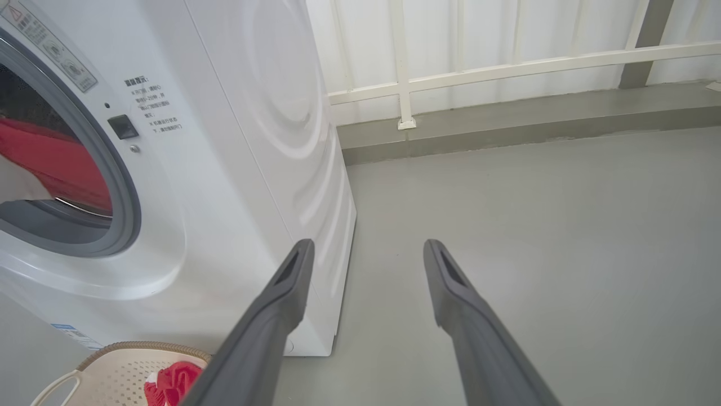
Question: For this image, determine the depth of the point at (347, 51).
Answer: Roughly 108.0 centimeters from the viewpoint.

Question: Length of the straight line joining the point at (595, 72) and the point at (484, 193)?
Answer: Just about 82.9 centimeters.

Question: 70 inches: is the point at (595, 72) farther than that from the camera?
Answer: no

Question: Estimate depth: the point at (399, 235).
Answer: 77.7 centimeters from the camera.

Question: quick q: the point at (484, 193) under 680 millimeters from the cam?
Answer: no

